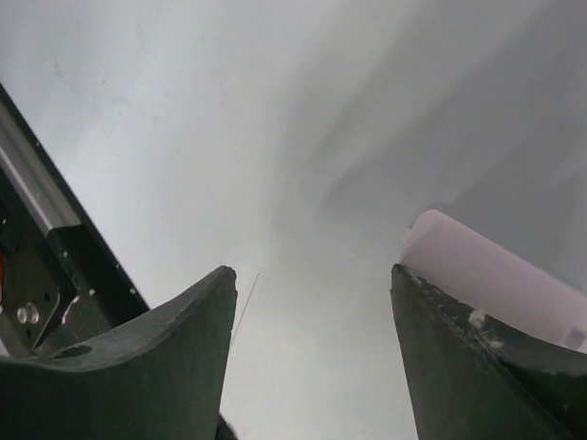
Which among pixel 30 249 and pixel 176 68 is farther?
pixel 30 249

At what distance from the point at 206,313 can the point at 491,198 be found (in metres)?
0.095

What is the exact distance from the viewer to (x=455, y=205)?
0.448ft

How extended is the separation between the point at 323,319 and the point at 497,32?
12.1 centimetres

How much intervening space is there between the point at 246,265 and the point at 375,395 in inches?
3.07

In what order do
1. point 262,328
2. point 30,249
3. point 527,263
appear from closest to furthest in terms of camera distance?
point 527,263 → point 262,328 → point 30,249

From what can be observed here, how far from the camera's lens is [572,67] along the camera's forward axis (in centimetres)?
11.5

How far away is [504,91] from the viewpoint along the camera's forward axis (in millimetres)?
125

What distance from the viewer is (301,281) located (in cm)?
17.4

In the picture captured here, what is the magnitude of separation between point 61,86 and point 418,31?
0.682 feet

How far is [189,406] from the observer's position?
3.65 inches

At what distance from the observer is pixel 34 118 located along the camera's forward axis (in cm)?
26.4

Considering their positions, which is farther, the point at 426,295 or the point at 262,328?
the point at 262,328

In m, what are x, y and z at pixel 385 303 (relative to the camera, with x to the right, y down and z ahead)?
(0.035, 0.032, 0.154)

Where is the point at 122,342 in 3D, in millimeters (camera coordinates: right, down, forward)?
(-32, 23, 79)

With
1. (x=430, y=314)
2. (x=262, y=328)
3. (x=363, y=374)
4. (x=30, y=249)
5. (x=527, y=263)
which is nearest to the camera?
(x=430, y=314)

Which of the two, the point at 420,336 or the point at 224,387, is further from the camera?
the point at 224,387

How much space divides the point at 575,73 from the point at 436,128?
0.042m

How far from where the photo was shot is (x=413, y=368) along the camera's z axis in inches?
4.43

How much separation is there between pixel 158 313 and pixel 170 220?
12.0 centimetres

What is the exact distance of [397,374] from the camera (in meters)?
0.155

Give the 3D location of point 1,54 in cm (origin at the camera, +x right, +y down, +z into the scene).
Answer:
(-18.8, -10.7, 27.5)

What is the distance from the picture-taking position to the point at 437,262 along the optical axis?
141 mm
